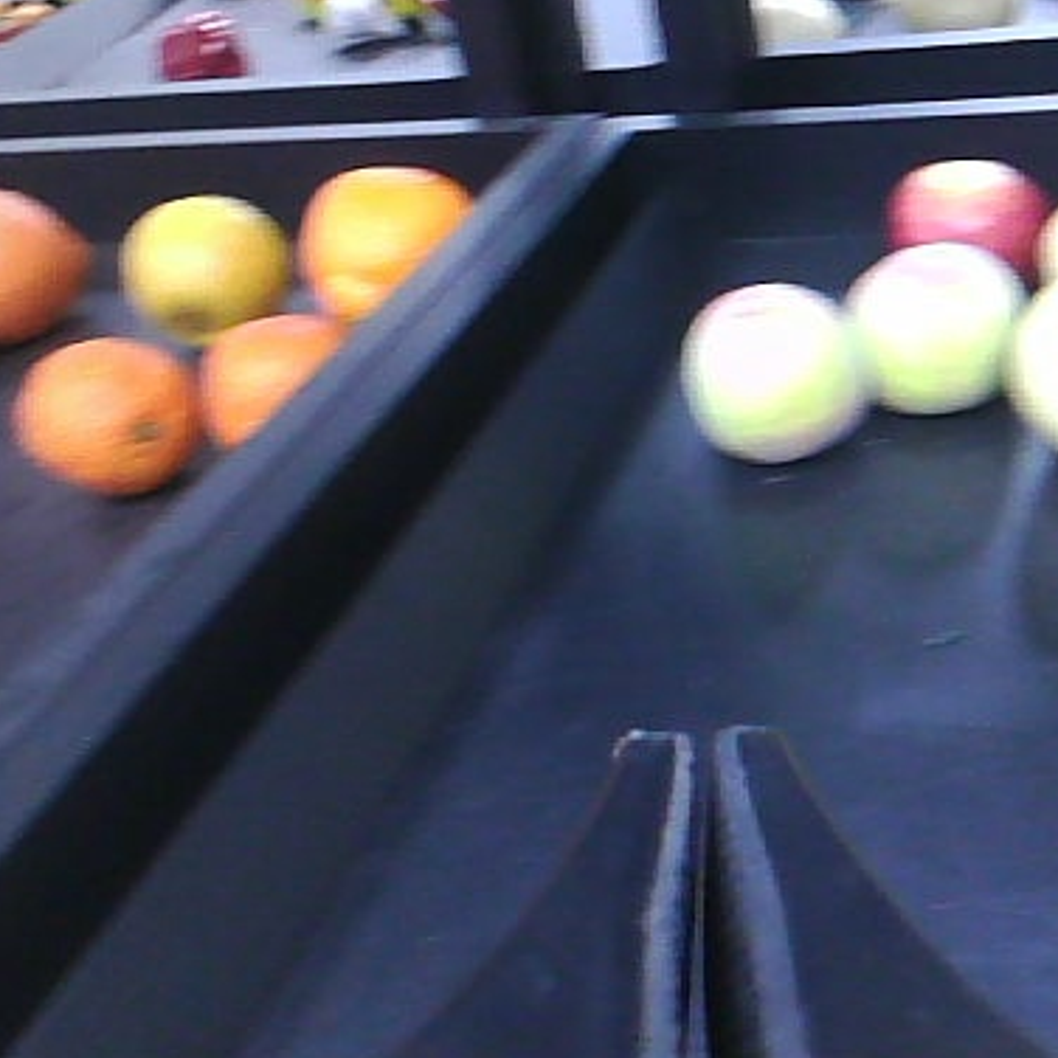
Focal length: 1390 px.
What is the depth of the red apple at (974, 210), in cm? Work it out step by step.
Actual size: about 7.4 cm
Opposite edges: (894, 193), (1042, 226)
Size in pixels = sqrt((1042 - 894)^2 + (226 - 193)^2) = 152 px
Depth = focal length * actual size / size in pixels = 1390 * 7.4 / 152 = 67.7 cm
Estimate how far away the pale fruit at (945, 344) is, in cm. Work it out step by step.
Actual size: about 7.8 cm
Opposite edges: (925, 244), (958, 410)
Size in pixels = sqrt((958 - 925)^2 + (410 - 244)^2) = 169 px
Depth = focal length * actual size / size in pixels = 1390 * 7.8 / 169 = 64.2 cm
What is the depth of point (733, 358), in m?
0.59
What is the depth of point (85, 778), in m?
0.41
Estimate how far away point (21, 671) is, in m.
0.45
